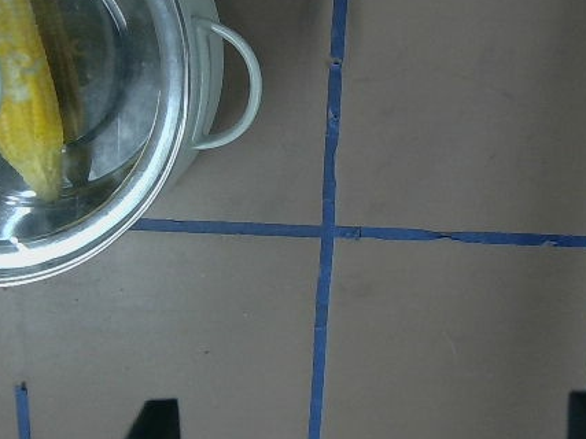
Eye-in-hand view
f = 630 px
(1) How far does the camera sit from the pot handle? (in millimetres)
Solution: 464
